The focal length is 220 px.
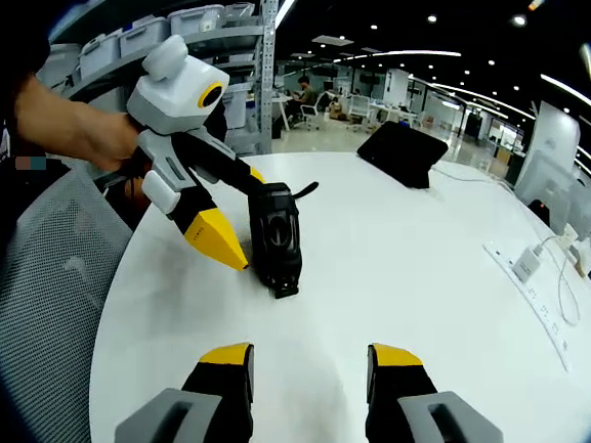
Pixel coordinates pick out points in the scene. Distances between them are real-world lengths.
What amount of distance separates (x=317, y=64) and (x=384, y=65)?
1.847 meters

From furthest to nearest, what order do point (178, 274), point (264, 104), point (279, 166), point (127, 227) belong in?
point (264, 104)
point (279, 166)
point (127, 227)
point (178, 274)

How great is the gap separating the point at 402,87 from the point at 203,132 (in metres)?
6.276

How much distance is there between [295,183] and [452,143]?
5.075 m

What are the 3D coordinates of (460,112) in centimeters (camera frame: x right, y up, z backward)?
(415.9, 299.3, -387.7)

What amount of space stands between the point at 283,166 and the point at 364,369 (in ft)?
1.451

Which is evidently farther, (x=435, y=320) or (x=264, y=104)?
(x=264, y=104)

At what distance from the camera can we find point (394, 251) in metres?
0.268

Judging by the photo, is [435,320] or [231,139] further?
[231,139]

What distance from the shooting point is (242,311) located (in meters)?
0.194

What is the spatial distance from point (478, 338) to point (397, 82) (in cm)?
632.2

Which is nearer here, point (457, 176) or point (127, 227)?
point (127, 227)

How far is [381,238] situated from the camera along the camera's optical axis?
0.947ft

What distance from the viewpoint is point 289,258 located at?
201 mm

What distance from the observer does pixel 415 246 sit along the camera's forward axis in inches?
10.88

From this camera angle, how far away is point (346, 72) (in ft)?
15.927

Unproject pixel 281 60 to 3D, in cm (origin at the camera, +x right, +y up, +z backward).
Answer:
(-48.2, 446.8, -479.1)

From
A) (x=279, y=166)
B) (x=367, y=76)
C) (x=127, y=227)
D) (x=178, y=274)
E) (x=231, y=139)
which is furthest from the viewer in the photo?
(x=367, y=76)

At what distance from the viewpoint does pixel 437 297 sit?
0.203 m

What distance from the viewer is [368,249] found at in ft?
0.885

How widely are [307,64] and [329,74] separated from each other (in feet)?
2.120

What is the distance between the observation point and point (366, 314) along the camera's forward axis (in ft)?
0.627

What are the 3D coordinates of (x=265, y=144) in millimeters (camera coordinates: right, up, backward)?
(-150, 381, -1023)
